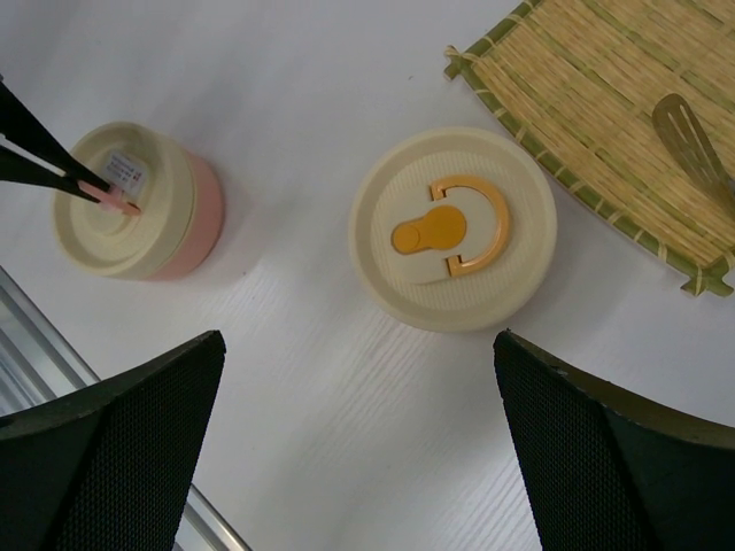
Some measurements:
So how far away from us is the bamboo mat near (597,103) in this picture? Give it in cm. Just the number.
28.7
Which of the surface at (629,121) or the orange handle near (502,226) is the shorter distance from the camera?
orange handle near (502,226)
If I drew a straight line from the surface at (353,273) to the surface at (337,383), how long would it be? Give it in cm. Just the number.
8.1
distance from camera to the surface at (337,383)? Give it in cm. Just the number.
32.5
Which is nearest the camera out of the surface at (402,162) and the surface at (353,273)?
surface at (402,162)
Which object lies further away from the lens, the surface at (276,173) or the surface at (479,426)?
surface at (276,173)
